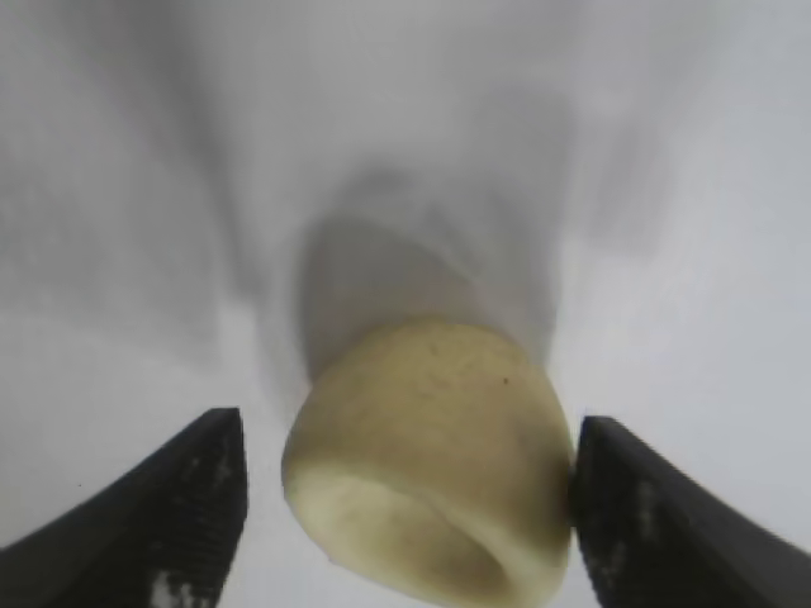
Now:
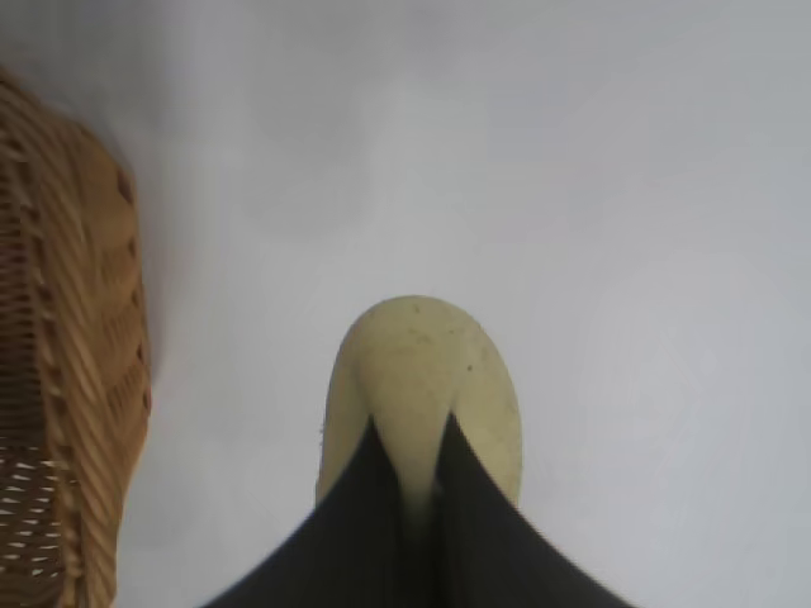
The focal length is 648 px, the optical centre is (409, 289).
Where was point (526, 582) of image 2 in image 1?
on the gripper
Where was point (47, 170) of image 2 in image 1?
out of view
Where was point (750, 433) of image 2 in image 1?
out of view
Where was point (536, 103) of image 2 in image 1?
out of view
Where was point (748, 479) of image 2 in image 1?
out of view
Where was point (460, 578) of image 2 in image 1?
on the gripper
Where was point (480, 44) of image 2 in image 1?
out of view
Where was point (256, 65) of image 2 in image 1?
out of view
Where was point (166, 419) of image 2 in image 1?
out of view
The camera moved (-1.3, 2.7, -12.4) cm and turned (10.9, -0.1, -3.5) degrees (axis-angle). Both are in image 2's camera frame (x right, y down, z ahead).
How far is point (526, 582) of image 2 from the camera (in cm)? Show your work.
In image 1: it moves with the camera, so can't triangulate
Estimated depth ≈ 6.9 cm
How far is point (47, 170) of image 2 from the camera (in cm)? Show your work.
In image 1: out of view, so can't triangulate
Estimated depth ≈ 17.1 cm
